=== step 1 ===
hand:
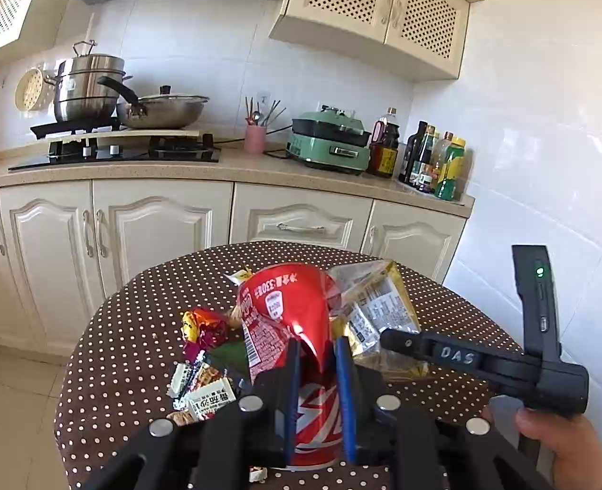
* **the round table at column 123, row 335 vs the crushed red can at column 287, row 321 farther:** The round table.
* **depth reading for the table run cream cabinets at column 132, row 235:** 28.3 in.
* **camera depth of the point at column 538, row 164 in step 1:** 25.7 in.
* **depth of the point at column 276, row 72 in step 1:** 43.7 in.
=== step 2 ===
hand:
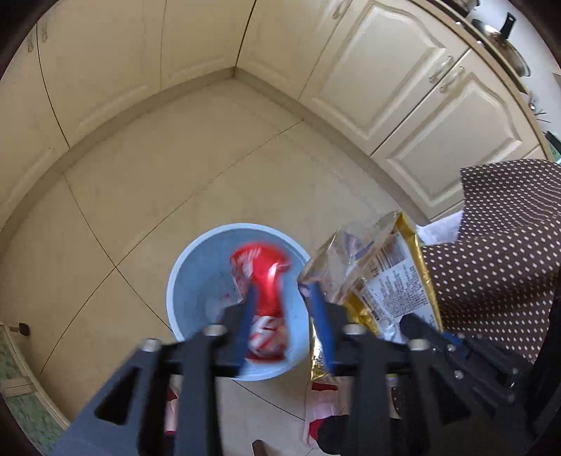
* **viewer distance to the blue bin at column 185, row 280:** 12.7 in.
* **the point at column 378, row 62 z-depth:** 20.4 in.
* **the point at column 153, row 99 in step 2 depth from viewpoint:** 24.9 in.
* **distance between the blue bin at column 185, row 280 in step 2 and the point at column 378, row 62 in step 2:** 33.9 in.
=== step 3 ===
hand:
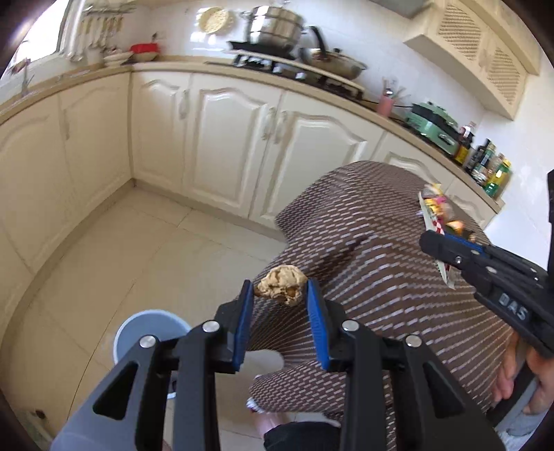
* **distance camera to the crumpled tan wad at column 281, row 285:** 4.9 in.
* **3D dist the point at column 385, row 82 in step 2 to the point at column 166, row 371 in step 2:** 34.6 in.
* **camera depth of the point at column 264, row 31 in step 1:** 40.1 in.
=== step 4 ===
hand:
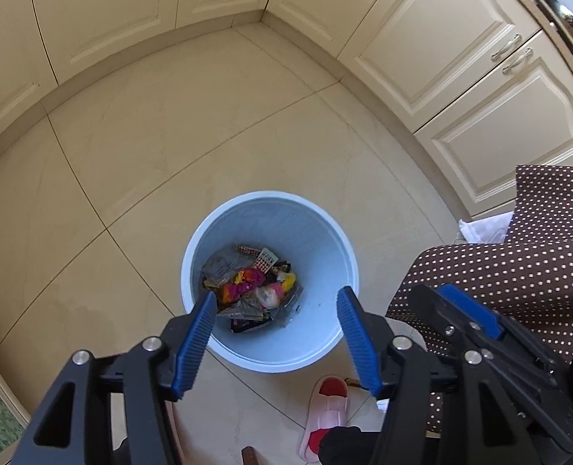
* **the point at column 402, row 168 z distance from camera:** 33.9 in.
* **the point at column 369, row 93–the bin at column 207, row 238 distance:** 33.4 in.
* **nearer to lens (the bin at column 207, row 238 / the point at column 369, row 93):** The bin at column 207, row 238.
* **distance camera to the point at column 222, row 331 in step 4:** 18.7 in.
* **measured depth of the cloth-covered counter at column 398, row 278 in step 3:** 6.8 in.
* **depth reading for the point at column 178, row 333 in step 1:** 10.6 in.
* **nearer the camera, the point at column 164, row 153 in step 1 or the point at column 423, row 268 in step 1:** The point at column 164, row 153 in step 1.
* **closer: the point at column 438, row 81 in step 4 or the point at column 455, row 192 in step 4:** The point at column 438, row 81 in step 4.
